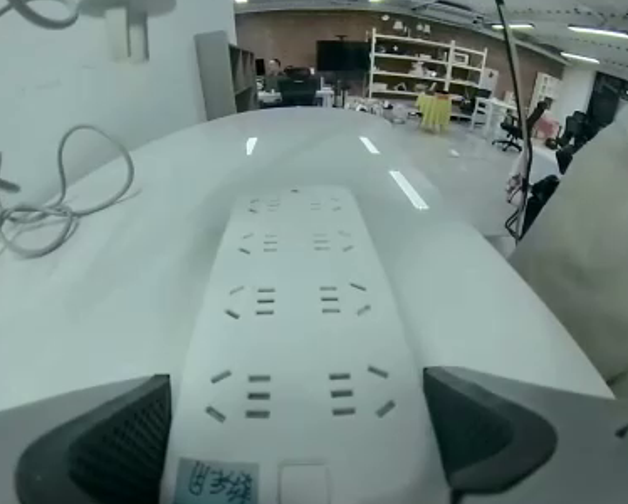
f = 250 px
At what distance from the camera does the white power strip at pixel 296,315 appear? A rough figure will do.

~124 millimeters

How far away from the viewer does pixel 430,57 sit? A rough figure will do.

~4125 millimeters

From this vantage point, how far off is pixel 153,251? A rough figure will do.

~177 millimeters

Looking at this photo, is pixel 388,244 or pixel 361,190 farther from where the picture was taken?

pixel 361,190

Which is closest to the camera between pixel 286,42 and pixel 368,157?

pixel 368,157

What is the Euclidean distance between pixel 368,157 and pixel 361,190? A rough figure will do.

~115 millimeters

